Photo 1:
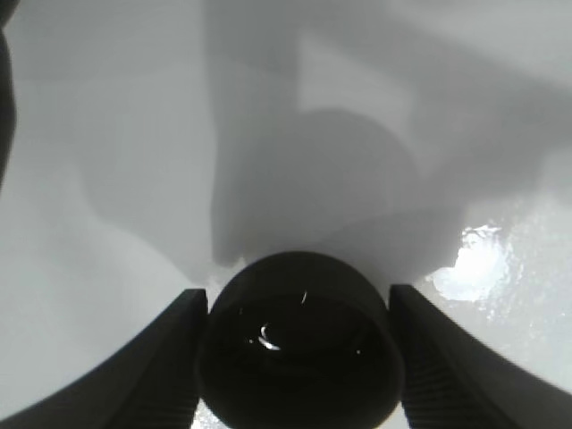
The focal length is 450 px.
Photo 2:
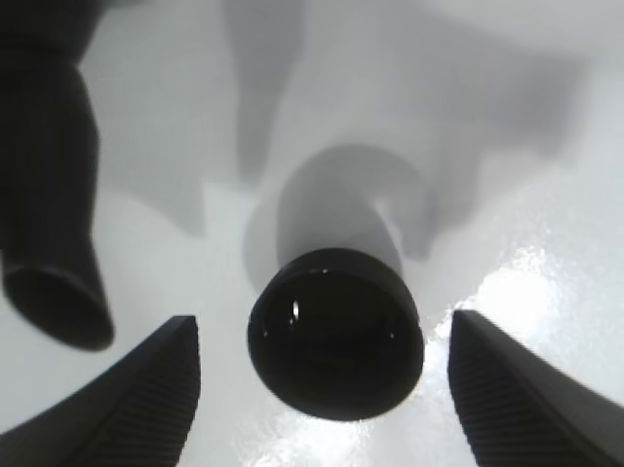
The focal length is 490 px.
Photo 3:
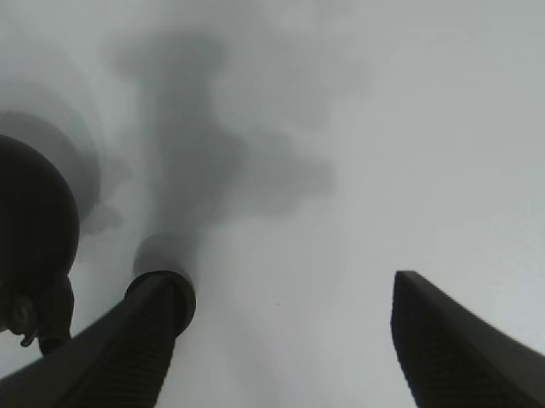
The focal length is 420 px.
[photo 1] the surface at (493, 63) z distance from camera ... 4.6 inches
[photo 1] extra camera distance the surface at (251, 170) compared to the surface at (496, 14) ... 1.0 inches
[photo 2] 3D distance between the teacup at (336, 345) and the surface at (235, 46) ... 4.2 inches
